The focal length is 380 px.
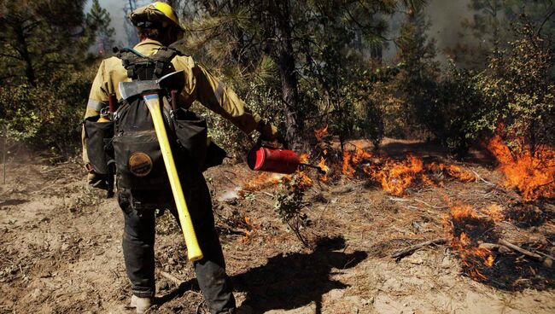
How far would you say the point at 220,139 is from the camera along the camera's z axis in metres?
6.11

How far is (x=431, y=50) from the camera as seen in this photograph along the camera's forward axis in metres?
13.5

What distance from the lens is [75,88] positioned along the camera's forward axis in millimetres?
9188

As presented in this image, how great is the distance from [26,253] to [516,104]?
246 inches

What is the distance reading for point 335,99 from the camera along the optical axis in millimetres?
6375

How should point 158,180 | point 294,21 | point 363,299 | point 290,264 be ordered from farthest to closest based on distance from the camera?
1. point 294,21
2. point 290,264
3. point 363,299
4. point 158,180

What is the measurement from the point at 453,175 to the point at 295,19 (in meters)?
3.27

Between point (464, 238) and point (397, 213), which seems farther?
point (397, 213)

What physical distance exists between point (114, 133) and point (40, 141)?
6406 millimetres

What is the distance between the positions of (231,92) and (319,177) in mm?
3186

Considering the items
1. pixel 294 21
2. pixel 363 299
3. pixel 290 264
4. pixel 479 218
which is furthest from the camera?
pixel 294 21

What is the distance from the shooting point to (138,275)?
256 centimetres

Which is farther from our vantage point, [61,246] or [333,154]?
[333,154]

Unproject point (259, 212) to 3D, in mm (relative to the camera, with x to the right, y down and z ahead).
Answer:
(-206, 627, 4281)

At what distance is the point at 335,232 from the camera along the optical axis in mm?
3773

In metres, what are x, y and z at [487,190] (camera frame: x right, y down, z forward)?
(2.69, 0.43, 4.90)

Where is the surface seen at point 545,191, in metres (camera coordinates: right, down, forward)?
(3.27, 0.42, 4.66)

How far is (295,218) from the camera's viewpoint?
3855 mm

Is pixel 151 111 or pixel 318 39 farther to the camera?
pixel 318 39

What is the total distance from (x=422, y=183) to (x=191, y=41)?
3708 millimetres

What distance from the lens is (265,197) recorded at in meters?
4.75

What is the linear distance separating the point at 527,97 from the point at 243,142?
4183 millimetres

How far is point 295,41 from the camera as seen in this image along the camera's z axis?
5.84 m
